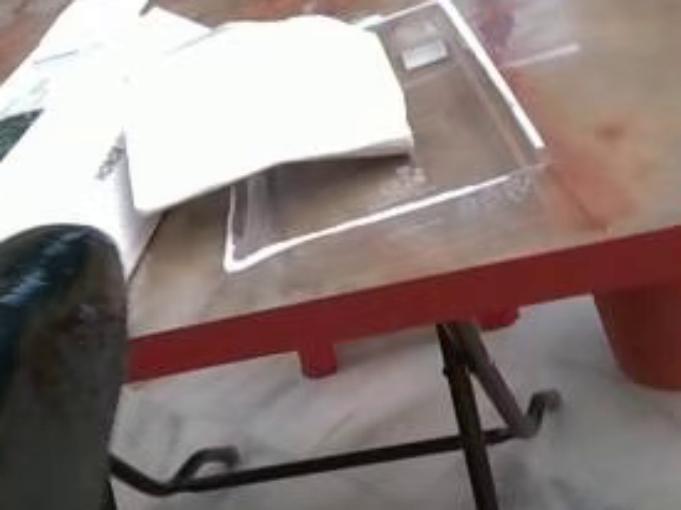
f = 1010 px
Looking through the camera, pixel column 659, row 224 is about 28 centimetres away.
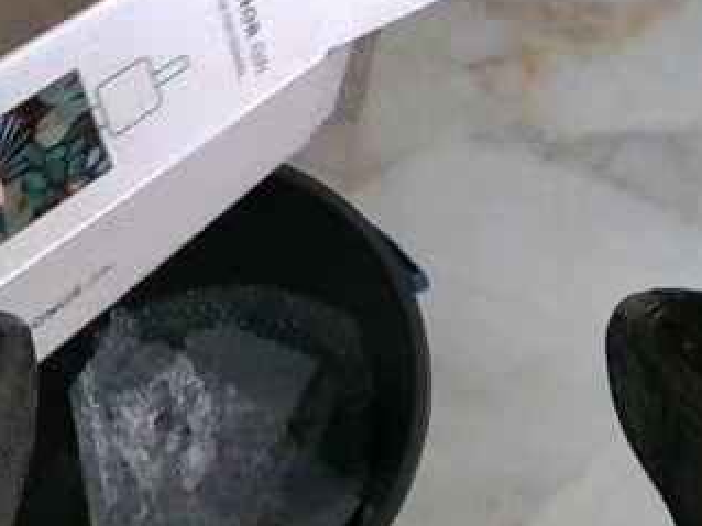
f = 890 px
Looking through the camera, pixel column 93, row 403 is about 56 centimetres away.
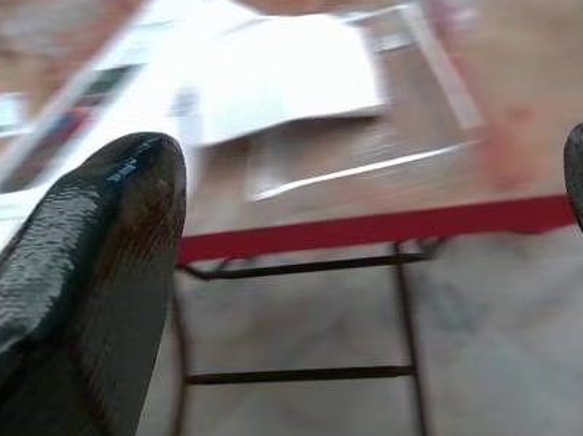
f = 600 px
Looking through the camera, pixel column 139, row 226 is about 8 centimetres away.
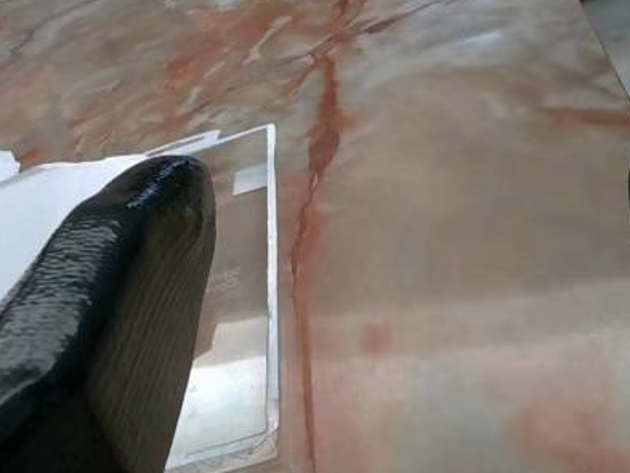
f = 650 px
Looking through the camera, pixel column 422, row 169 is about 27 centimetres away.
